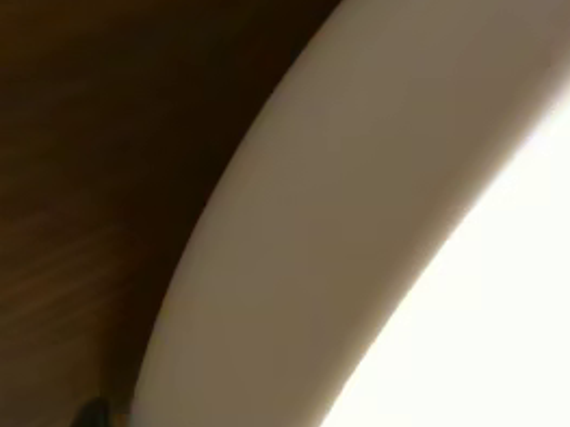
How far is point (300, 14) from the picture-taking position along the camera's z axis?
0.279 ft

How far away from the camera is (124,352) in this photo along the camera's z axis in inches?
3.59

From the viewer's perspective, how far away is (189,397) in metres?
0.064

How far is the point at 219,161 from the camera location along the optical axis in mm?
87

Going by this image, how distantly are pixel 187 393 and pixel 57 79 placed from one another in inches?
1.37

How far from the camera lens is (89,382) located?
90 millimetres

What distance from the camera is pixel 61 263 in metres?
0.081

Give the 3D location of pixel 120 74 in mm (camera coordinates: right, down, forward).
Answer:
(-18, -15, 75)

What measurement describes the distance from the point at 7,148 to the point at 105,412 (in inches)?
1.37

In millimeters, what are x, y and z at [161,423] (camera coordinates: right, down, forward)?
(-12, 20, 67)

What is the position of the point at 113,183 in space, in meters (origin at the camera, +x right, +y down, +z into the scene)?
(-0.020, -0.004, 0.080)

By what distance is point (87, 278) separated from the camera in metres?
0.084

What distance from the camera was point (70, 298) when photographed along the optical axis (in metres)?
0.083

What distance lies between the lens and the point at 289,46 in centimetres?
8.6
